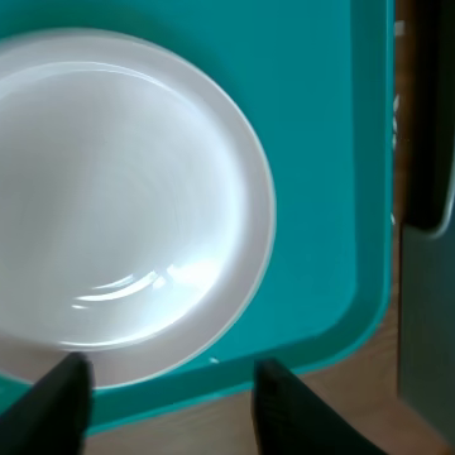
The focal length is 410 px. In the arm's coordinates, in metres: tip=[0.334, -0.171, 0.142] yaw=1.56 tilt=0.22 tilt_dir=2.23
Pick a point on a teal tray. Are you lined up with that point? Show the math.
Teal tray: at (295, 54)
Where the gripper would land: (127, 212)
Error right in the picture ≈ 0.090 m
Error up in the picture ≈ 0.083 m
Picture right, in the arm's axes = (cos(yaw), sin(yaw)) = (cos(1.56), sin(1.56)) = (0.011, 1.000)
Picture up, in the arm's axes = (-sin(yaw), cos(yaw)) = (-1.000, 0.011)
Move = error right * picture right + error up * picture up = 0.090 * (0.011, 1.000) + 0.083 * (-1.000, 0.011) = (-0.082, 0.091) m
Goal = tip + move = (0.334, -0.171) + (-0.082, 0.091) = (0.252, -0.080) m
Distance to move = sqrt((-0.082)^2 + 0.091^2) = 0.122 m
Lined up (within 0.02 m)? 0.122 >= 0.02, so no
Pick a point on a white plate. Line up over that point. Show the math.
White plate: at (78, 190)
Where the gripper would land: (127, 212)
Error right in the picture ≈ -0.025 m
Error up in the picture ≈ 0.014 m
Picture right, in the arm's axes = (cos(yaw), sin(yaw)) = (cos(1.56), sin(1.56)) = (0.011, 1.000)
Picture up, in the arm's axes = (-sin(yaw), cos(yaw)) = (-1.000, 0.011)
Move = error right * picture right + error up * picture up = -0.025 * (0.011, 1.000) + 0.014 * (-1.000, 0.011) = (-0.014, -0.025) m
Goal = tip + move = (0.334, -0.171) + (-0.014, -0.025) = (0.320, -0.196) m
Distance to move = sqrt((-0.014)^2 + (-0.025)^2) = 0.029 m
Lined up before the move (within 0.02 m)? 0.029 >= 0.02, so no
